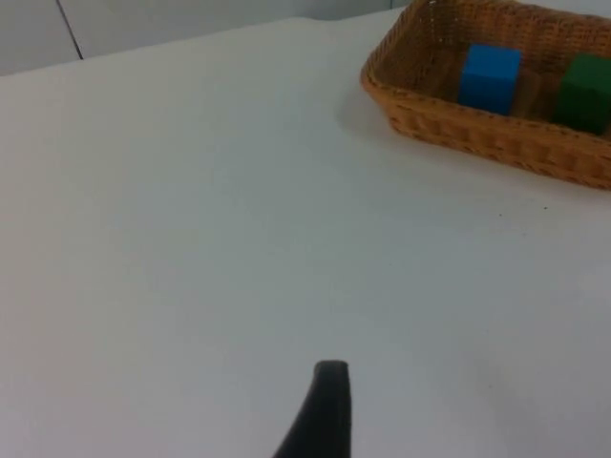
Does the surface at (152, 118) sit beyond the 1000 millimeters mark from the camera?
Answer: No
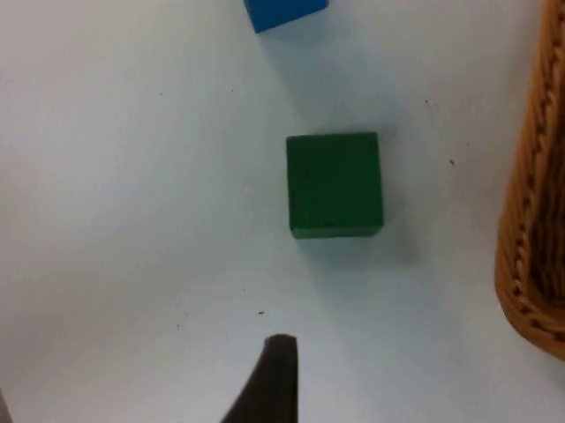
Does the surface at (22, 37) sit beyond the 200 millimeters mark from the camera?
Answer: Yes
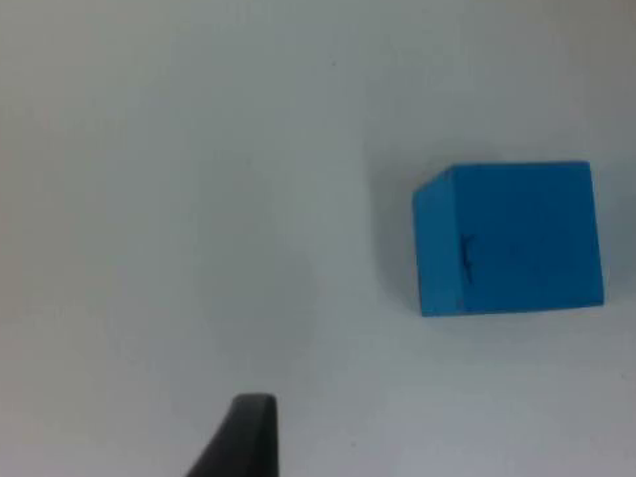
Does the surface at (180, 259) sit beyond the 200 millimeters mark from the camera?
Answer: Yes
